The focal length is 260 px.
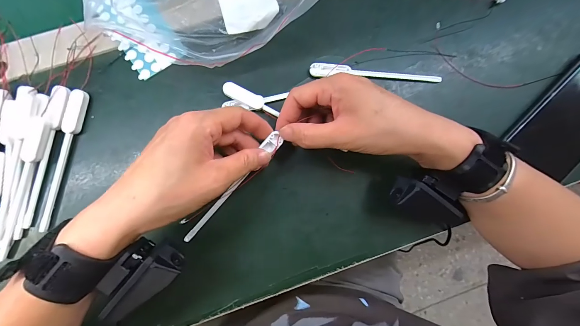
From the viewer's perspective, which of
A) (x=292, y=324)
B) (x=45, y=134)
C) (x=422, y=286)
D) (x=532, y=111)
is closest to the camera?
(x=45, y=134)

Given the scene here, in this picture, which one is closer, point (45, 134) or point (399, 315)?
point (45, 134)

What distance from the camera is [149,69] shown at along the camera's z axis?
0.927ft

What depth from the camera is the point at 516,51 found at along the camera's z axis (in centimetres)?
30.1

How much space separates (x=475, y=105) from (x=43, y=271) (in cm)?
39.8

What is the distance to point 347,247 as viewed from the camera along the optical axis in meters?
0.274

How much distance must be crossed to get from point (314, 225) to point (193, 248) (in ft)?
0.417

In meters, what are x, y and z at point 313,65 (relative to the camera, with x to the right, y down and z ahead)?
(0.025, -0.107, 0.286)

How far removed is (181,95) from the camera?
285 millimetres

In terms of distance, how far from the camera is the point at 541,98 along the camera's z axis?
0.290 metres

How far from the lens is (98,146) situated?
0.910 feet

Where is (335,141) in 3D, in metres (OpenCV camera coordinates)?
(0.038, -0.018, 0.216)

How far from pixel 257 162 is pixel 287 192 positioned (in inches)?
2.49

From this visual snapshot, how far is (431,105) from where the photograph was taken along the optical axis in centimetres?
29.0

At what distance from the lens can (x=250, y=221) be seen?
0.909 ft

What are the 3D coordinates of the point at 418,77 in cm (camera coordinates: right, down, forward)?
(14.3, -9.5, 29.0)

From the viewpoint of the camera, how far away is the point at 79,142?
0.273m

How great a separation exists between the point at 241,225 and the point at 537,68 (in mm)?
378

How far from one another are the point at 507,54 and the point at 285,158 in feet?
0.923

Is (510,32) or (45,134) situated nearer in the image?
(45,134)

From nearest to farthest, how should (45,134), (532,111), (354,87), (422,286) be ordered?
(354,87) → (45,134) → (532,111) → (422,286)

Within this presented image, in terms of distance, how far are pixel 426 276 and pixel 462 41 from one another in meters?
0.952

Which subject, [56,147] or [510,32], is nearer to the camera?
[56,147]
